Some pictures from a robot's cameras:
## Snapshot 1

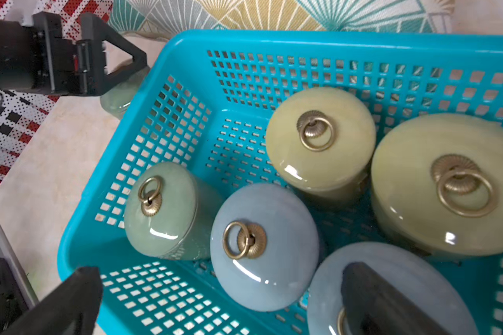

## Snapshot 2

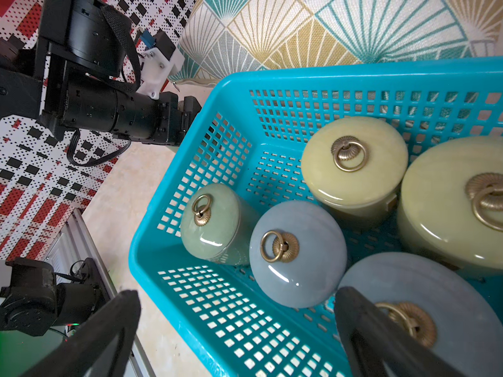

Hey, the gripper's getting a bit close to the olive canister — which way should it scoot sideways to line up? right
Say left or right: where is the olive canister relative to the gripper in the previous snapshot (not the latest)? left
